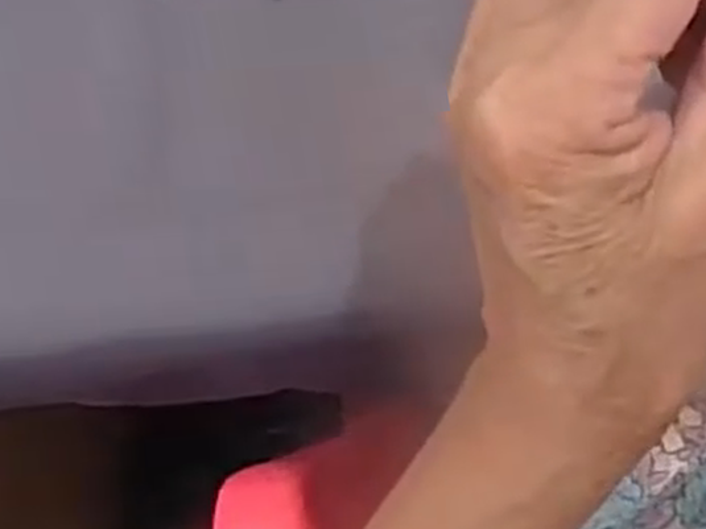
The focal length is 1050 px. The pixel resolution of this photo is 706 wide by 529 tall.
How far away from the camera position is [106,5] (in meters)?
0.35

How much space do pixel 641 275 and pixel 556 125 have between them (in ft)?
0.11

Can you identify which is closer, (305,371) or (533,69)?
(533,69)

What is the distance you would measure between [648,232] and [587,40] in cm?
3.8

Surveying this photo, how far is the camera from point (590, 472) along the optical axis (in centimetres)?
22.0

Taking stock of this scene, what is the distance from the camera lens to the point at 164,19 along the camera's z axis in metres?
0.35

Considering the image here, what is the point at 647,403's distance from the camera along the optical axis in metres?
0.21

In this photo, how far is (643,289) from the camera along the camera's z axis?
0.655ft

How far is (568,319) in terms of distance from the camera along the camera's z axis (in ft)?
0.67

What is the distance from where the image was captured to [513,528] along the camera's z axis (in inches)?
8.87

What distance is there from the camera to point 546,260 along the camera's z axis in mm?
201

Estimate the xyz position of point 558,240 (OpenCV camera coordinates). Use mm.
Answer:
(39, -5, 199)

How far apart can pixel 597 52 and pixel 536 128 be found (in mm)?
18

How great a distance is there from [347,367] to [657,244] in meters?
0.23

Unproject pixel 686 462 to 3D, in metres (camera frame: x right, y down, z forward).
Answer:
(0.109, 0.065, 0.331)

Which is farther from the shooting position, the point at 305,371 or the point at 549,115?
the point at 305,371

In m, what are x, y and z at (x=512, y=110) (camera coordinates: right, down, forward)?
(0.029, -0.028, 0.193)

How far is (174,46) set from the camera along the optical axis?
0.35 metres

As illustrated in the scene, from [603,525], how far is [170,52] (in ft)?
0.68

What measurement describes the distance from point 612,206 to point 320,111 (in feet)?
0.57
